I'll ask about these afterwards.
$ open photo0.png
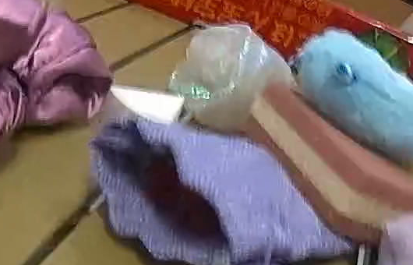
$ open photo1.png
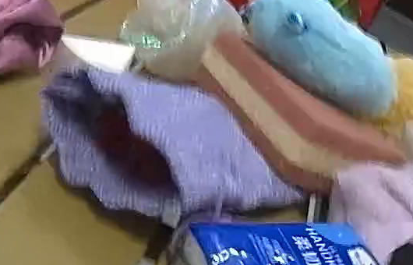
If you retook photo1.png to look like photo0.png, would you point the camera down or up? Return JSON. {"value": "up"}
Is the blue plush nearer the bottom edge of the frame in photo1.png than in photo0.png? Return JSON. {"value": "no"}
